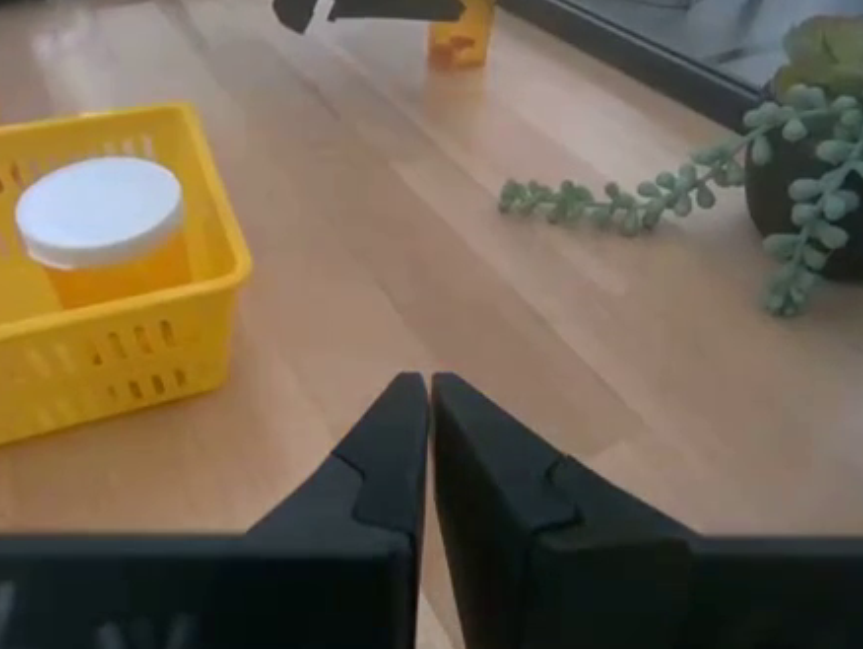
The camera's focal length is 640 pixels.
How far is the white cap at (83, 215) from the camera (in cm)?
17.3
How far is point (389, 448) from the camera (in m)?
0.075
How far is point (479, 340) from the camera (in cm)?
24.3
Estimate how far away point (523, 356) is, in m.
0.237
